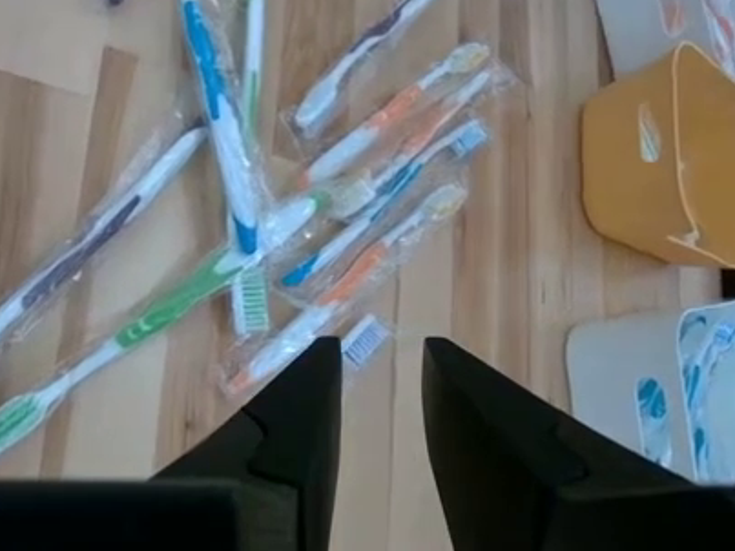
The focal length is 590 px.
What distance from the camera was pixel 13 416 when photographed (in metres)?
0.202

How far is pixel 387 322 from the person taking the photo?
33.0 centimetres

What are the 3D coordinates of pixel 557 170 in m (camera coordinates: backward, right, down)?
(-0.458, 0.143, -0.080)

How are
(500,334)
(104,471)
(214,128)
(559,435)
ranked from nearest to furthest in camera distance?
(559,435) < (104,471) < (214,128) < (500,334)

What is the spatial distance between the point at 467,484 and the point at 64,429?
0.189 meters

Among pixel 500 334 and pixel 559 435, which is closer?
pixel 559 435

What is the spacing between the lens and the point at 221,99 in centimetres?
25.6

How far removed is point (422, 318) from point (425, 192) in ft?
0.242

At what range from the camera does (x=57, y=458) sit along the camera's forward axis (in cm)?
21.5

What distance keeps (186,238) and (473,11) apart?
273 millimetres

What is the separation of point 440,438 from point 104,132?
206mm

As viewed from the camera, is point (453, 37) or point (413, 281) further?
point (453, 37)

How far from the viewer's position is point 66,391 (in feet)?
0.712

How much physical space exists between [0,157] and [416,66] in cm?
24.4

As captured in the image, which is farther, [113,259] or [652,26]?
[652,26]

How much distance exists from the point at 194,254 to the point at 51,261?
0.198ft

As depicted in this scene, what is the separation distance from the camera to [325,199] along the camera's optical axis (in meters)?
0.291

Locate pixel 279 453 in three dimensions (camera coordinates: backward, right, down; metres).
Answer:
(-0.064, -0.010, 0.019)

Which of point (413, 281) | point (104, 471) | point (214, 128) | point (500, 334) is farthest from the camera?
point (500, 334)

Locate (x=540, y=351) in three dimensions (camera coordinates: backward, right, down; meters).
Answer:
(-0.419, 0.118, 0.052)

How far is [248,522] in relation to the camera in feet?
0.125

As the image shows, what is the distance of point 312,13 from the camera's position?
0.317 meters

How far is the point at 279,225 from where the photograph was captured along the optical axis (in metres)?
0.268
